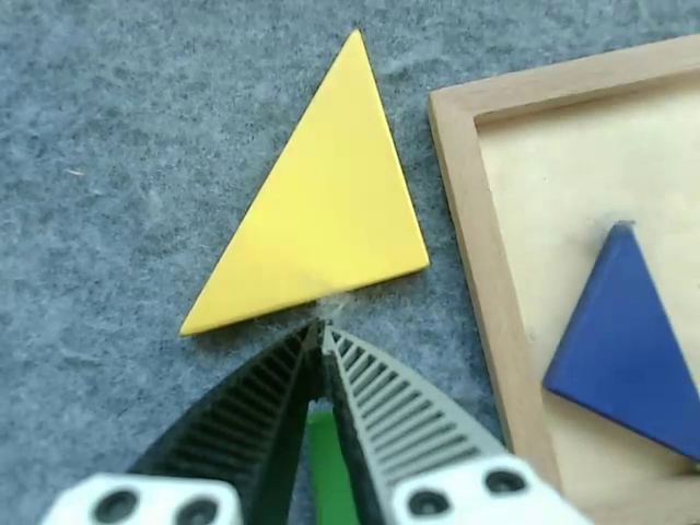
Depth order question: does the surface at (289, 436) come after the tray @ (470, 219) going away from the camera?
no
